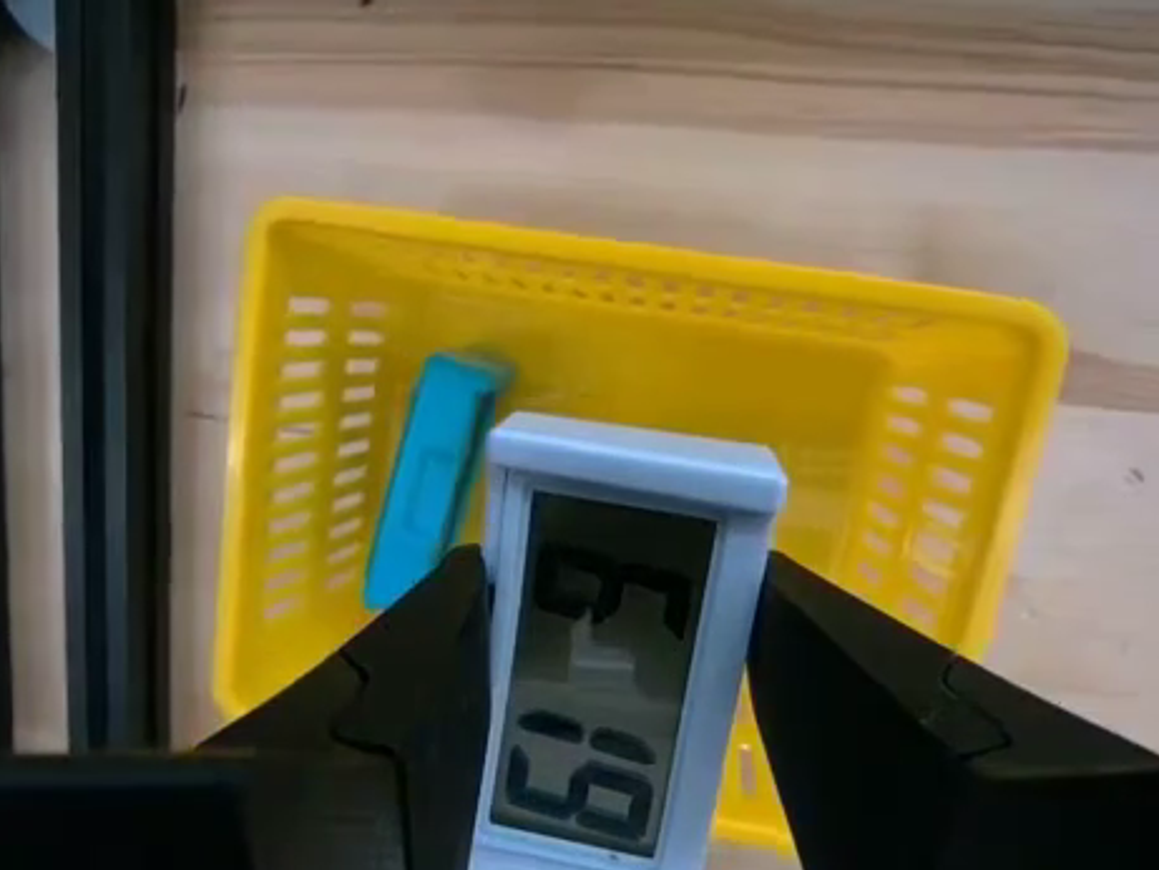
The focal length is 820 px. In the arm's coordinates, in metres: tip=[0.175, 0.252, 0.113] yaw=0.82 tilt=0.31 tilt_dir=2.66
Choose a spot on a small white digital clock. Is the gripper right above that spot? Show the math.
Small white digital clock: pixel (627, 680)
Going straight down, the gripper lands at: (617, 602)
Gap right in the image ≈ 0.001 m
Gap up in the image ≈ -0.007 m
Image right, in the arm's axes = (cos(yaw), sin(yaw)) = (cos(0.82), sin(0.82)) = (0.682, 0.731)
Image up, in the arm's axes = (-sin(yaw), cos(yaw)) = (-0.731, 0.682)
Move = gap right × image right + gap up × image up = 0.001 × (0.682, 0.731) + (-0.007) × (-0.731, 0.682) = (0.006, -0.004) m
Target = tip + move = (0.175, 0.252) + (0.006, -0.004) = (0.181, 0.248) m
Length of the move = √(0.006² + (-0.004)²) = 0.007 m
Lined up (within 0.02 m)? 0.007 < 0.02, so yes
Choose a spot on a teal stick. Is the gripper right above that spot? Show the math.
Teal stick: pixel (431, 479)
Going straight down, the gripper lands at: (617, 602)
Gap right in the image ≈ -0.041 m
Gap up in the image ≈ 0.011 m
Image right, in the arm's axes = (cos(yaw), sin(yaw)) = (cos(0.82), sin(0.82)) = (0.682, 0.731)
Image up, in the arm's axes = (-sin(yaw), cos(yaw)) = (-0.731, 0.682)
Move = gap right × image right + gap up × image up = -0.041 × (0.682, 0.731) + 0.011 × (-0.731, 0.682) = (-0.036, -0.022) m
Target = tip + move = (0.175, 0.252) + (-0.036, -0.022) = (0.139, 0.230) m
Length of the move = √((-0.036)² + (-0.022)²) = 0.042 m
Lined up (within 0.02 m)? 0.042 ≥ 0.02, so no
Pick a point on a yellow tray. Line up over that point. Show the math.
Yellow tray: pixel (991, 479)
Going straight down, the gripper lands at: (617, 602)
Gap right in the image ≈ 0.070 m
Gap up in the image ≈ 0.013 m
Image right, in the arm's axes = (cos(yaw), sin(yaw)) = (cos(0.82), sin(0.82)) = (0.682, 0.731)
Image up, in the arm's axes = (-sin(yaw), cos(yaw)) = (-0.731, 0.682)
Move = gap right × image right + gap up × image up = 0.070 × (0.682, 0.731) + 0.013 × (-0.731, 0.682) = (0.038, 0.060) m
Target = tip + move = (0.175, 0.252) + (0.038, 0.060) = (0.213, 0.312) m
Length of the move = √(0.038² + 0.060²) = 0.071 m
Lined up before moving (within 0.02 m)? 0.071 ≥ 0.02, so no
